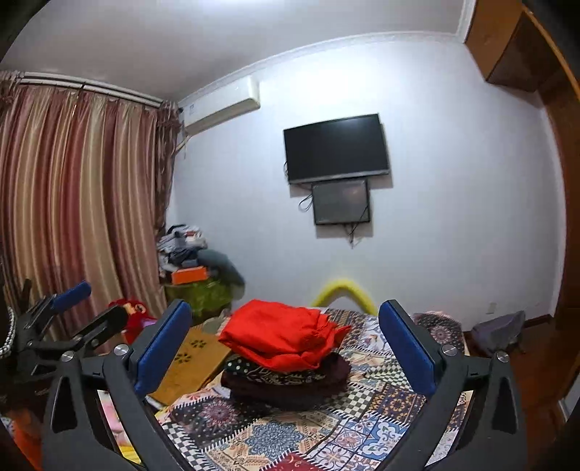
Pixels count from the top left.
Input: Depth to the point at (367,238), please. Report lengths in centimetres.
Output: roughly 147.0 cm
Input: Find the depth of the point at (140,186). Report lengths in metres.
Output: roughly 1.595 m
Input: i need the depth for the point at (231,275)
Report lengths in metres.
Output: roughly 1.804 m
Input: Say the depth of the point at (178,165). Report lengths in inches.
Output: roughly 82.3 in
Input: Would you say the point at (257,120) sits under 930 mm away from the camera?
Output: no
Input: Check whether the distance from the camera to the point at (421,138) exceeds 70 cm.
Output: yes
